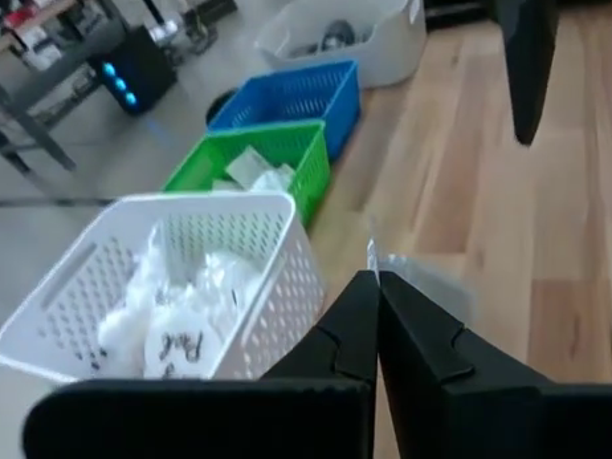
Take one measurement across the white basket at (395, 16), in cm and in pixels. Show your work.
Actual size ≈ 21.3 cm
Opposite edges: (258, 34), (425, 34)
Apparent size = 425 - 258 = 167 px
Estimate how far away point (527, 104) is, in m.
0.159
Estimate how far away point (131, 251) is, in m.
0.369
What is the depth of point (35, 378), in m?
0.264
